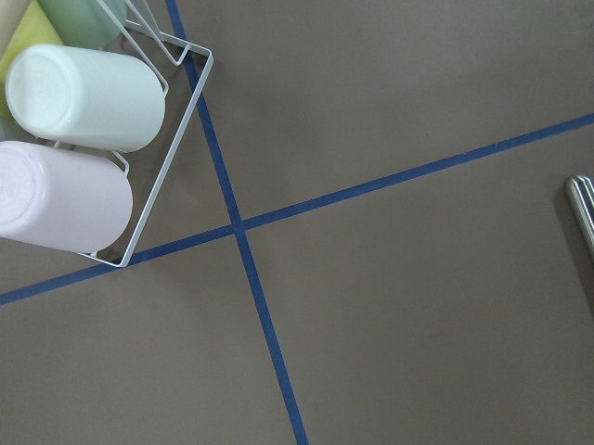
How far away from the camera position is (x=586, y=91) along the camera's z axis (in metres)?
0.44

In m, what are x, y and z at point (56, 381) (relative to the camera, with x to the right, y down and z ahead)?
(-0.218, 0.141, 0.388)

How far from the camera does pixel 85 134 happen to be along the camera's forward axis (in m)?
0.28

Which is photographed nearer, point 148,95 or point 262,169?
point 148,95

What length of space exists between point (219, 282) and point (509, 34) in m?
0.39

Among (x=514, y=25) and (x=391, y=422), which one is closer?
(x=391, y=422)

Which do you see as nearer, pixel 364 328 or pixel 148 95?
pixel 148 95

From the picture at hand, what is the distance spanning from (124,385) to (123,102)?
9.88 inches

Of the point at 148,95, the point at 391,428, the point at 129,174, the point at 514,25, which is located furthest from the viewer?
the point at 514,25

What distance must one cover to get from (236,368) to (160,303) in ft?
0.30

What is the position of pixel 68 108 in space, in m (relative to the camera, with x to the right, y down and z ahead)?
(-0.139, -0.070, 0.261)

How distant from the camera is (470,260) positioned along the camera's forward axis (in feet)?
1.35

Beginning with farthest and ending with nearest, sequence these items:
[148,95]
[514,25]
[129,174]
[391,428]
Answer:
[514,25], [129,174], [391,428], [148,95]

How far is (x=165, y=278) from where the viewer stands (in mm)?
403

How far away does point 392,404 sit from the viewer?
1.287 feet

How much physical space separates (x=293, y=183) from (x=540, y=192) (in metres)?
0.24

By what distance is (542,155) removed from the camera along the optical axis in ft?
1.40

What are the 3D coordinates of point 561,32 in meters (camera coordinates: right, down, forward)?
(0.275, -0.200, 0.446)

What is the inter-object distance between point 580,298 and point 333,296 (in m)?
0.23

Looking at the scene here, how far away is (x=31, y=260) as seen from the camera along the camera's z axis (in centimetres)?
40.2

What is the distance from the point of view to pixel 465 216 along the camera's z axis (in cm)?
41.8

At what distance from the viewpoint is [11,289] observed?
1.307ft

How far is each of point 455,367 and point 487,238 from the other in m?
0.12
